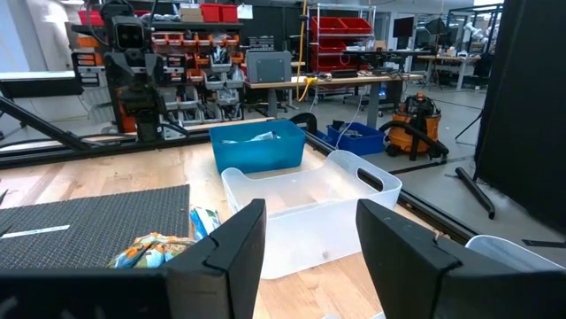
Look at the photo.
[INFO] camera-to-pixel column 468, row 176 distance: 232.7 cm
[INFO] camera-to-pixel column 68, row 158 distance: 62.8 cm
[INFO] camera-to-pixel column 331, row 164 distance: 44.0 cm
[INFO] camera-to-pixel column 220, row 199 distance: 46.2 cm
